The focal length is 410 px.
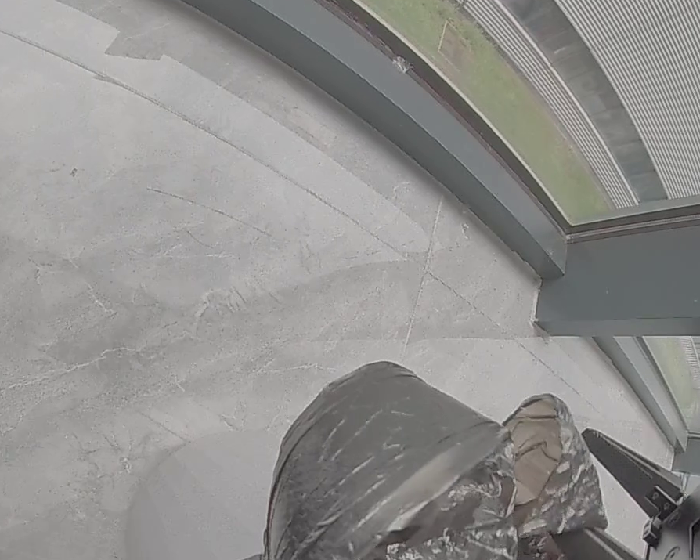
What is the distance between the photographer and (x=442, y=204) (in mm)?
516

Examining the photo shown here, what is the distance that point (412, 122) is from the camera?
0.442 meters

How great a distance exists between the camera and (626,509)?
0.967m

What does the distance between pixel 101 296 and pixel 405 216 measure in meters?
0.331

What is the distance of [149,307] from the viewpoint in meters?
0.290

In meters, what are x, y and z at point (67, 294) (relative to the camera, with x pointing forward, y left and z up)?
(0.253, 0.205, -0.004)

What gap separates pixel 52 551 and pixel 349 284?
0.361 m

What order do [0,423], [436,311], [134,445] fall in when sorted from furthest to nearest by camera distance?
[436,311] > [134,445] > [0,423]

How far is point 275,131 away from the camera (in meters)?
0.382

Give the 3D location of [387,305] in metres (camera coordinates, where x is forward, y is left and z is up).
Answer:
(0.440, -0.040, -0.027)

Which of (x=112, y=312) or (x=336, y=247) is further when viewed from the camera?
(x=336, y=247)

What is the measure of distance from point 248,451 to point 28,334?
207 mm

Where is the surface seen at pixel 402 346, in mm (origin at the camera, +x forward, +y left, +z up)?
(449, -59, -72)

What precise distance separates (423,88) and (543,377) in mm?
469

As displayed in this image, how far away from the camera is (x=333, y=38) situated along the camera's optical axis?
38.8 cm

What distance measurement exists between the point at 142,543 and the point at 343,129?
44.2cm

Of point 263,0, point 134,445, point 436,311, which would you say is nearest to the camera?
point 134,445

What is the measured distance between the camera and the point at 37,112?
0.828 ft

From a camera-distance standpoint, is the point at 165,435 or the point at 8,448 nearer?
the point at 8,448

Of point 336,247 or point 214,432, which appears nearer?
point 214,432

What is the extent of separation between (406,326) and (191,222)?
255 mm

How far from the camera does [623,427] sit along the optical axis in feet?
2.961

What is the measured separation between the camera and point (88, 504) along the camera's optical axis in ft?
0.777
